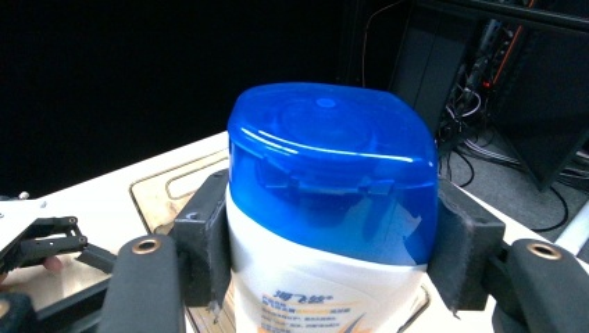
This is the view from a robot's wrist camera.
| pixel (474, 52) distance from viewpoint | 138.0 cm |
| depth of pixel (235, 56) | 99.4 cm |
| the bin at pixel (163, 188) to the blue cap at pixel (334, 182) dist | 32.0 cm |
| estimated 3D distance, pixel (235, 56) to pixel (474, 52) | 110.9 cm |
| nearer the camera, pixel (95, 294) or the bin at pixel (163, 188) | Pixel (95, 294) |
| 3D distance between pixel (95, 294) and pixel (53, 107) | 90.1 cm |
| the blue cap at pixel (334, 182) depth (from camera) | 6.0 cm |
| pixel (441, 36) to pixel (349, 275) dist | 124.1 cm |
